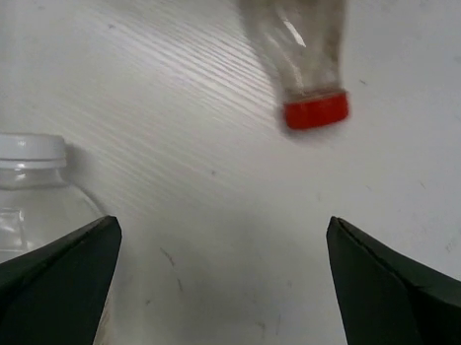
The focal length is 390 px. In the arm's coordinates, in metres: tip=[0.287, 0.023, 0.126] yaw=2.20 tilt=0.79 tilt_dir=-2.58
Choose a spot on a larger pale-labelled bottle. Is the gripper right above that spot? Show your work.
Larger pale-labelled bottle: pixel (27, 207)
Where the gripper would land: (218, 190)
Gap right in the image ≈ -0.101 m
Gap up in the image ≈ -0.002 m
Image right, in the arm's axes = (cos(yaw), sin(yaw)) = (cos(2.20), sin(2.20)) = (-0.589, 0.808)
Image up, in the arm's axes = (-sin(yaw), cos(yaw)) = (-0.808, -0.589)
Move = gap right · image right + gap up · image up = -0.101 · (-0.589, 0.808) + (-0.002) · (-0.808, -0.589) = (0.061, -0.080) m
Goal = tip + move = (0.287, 0.023) + (0.061, -0.080) = (0.348, -0.057) m
Length of the move = √(0.061² + (-0.080)²) = 0.101 m
Lined up (within 0.02 m)? 0.101 ≥ 0.02, so no
